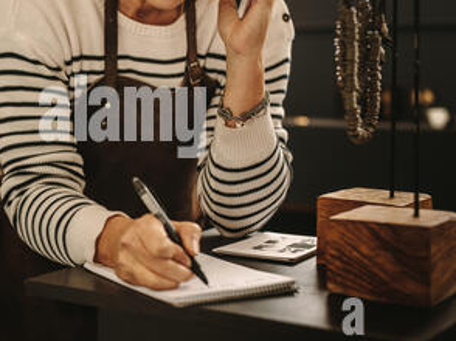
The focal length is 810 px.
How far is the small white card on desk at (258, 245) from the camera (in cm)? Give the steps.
Edges: (214, 248), (309, 258)
Actual size: about 15.4 cm
Size in pixels = sqrt((309 - 214)^2 + (258 - 248)^2) = 96 px
Distance from the camera = focal length * actual size / size in pixels = 810 * 15.4 / 96 = 129.9 cm
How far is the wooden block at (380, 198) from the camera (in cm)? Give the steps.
Edges: (316, 257), (431, 196)
Actual size: about 19.0 cm
Size in pixels = sqrt((431 - 316)^2 + (257 - 196)^2) = 130 px
Distance from the camera = focal length * actual size / size in pixels = 810 * 19.0 / 130 = 118.4 cm
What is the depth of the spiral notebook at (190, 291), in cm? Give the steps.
Edges: (84, 265), (295, 289)
Actual size: about 26.9 cm
Size in pixels = sqrt((295 - 84)^2 + (289 - 265)^2) = 212 px
Distance from the camera = focal length * actual size / size in pixels = 810 * 26.9 / 212 = 102.8 cm
